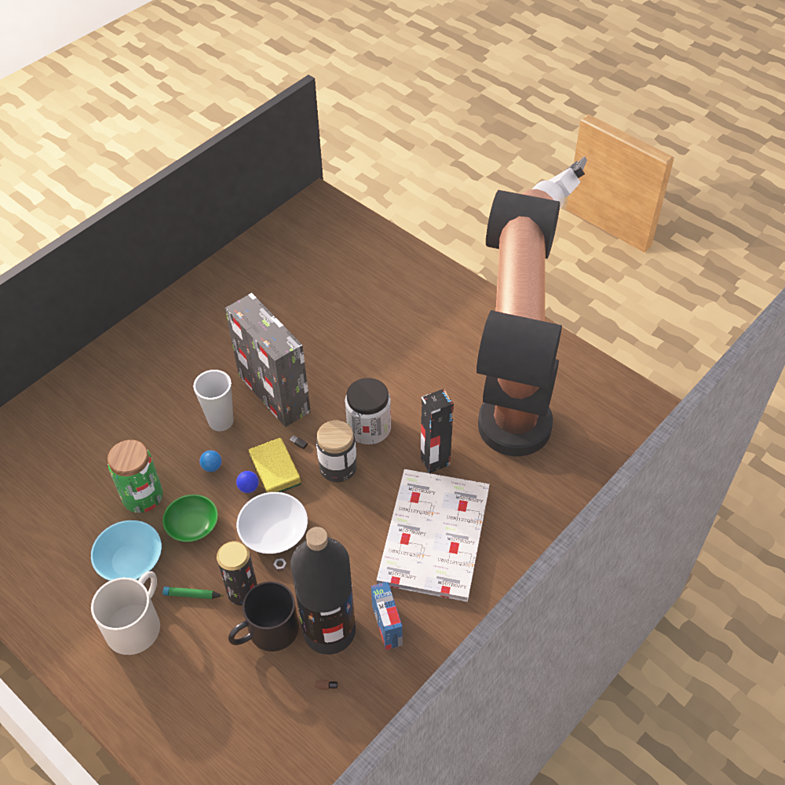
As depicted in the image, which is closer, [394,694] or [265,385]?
[394,694]

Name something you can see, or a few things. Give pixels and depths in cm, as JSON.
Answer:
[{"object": "bowl", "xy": [272, 523], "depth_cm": 186.5}]

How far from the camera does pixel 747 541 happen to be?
257.6 cm

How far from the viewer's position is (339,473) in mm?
1892

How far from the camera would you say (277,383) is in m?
1.894

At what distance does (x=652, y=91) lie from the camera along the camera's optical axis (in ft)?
12.040

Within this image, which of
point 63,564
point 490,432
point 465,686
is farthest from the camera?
point 490,432

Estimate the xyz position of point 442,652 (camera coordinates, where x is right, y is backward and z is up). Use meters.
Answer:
(0.082, -1.717, -0.427)

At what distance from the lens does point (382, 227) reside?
2330 mm

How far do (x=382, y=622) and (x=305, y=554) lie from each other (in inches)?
9.10

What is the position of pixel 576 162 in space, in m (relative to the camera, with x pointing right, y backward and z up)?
(0.378, -2.152, 0.474)

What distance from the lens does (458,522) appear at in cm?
184.7

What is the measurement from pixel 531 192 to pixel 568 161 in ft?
5.216

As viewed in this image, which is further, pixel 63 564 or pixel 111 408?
pixel 111 408

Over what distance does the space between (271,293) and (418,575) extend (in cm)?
73.5

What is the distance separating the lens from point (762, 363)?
161.6cm

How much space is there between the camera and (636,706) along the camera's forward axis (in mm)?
2326

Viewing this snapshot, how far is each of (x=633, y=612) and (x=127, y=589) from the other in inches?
37.49
